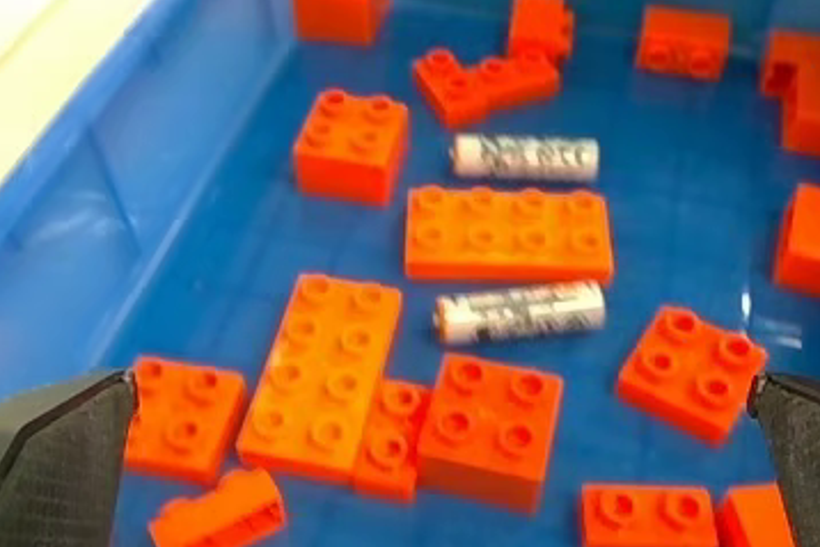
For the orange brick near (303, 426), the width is 3.0 cm.
